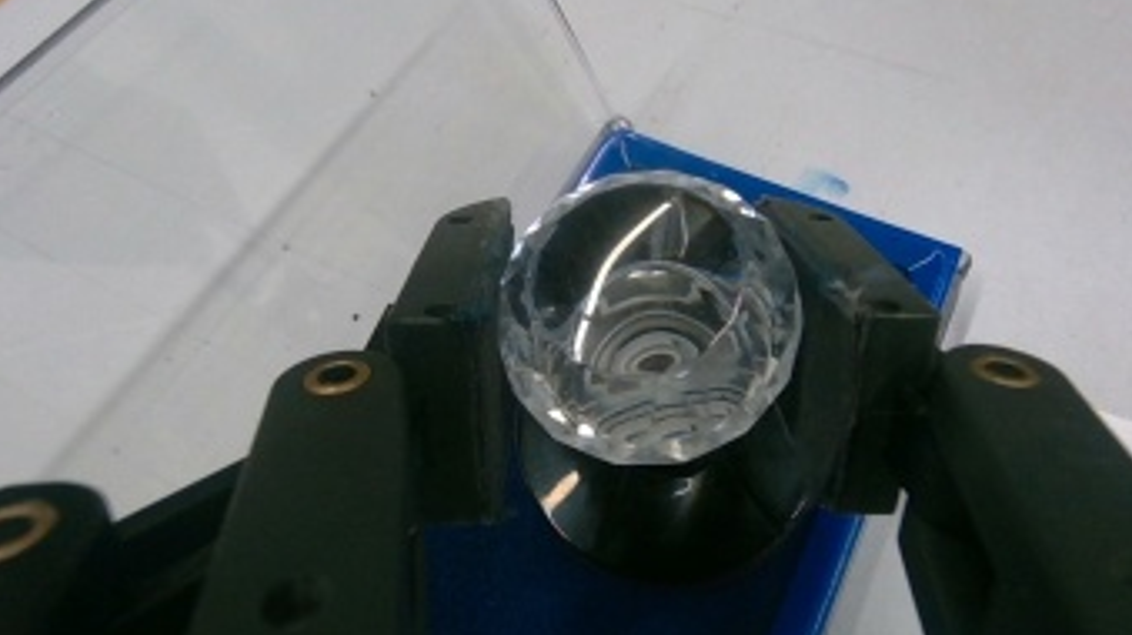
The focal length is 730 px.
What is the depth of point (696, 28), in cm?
21.0
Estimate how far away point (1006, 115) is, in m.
0.186
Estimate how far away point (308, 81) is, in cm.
21.1
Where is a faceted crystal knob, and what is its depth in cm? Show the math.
Position in the image: (649, 299)
Edge pixels: (651, 172), (651, 462)
Span in pixels = 462 − 172 = 290 px
Real span ≈ 4.0 cm
Distance from the camera = focal length × real span ÷ span in pixels = 730 × 4.0 ÷ 290 = 10.1 cm
